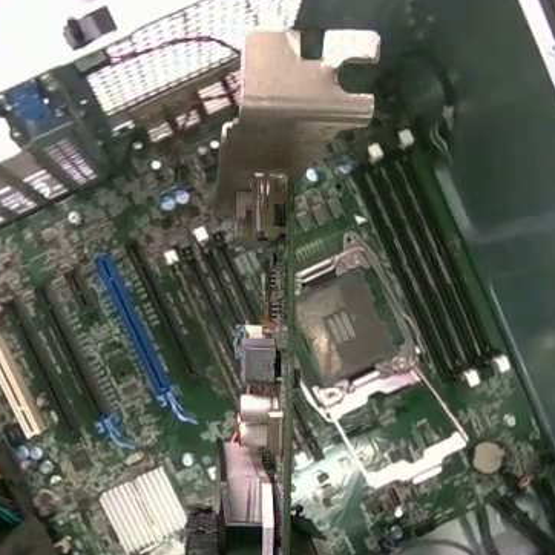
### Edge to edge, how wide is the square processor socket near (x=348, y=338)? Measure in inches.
Looks like 1.8 inches.

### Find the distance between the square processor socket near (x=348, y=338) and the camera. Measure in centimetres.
That's 37.5 centimetres.

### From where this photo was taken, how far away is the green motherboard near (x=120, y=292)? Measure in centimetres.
About 36.3 centimetres from the camera.

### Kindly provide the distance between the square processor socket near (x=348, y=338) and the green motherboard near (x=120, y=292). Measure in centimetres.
Just about 14.3 centimetres.

